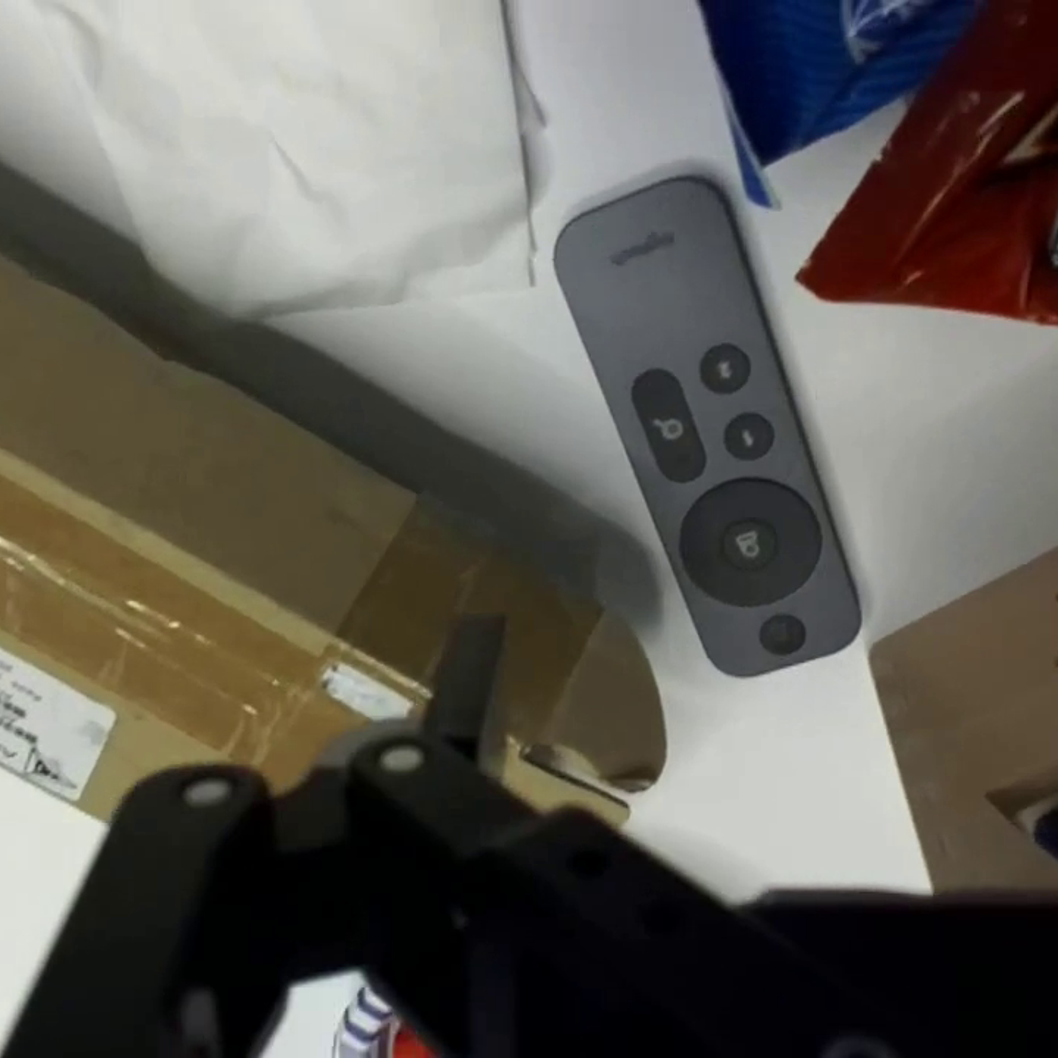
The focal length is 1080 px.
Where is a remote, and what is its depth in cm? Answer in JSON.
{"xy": [709, 425], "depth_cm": 28.7}
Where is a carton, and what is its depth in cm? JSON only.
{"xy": [125, 454], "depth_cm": 23.6}
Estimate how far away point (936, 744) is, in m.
0.262
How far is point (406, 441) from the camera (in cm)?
30.4
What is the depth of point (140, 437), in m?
0.239
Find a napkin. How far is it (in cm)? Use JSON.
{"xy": [332, 146], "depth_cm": 26.7}
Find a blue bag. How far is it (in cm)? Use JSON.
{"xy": [816, 65], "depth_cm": 20.4}
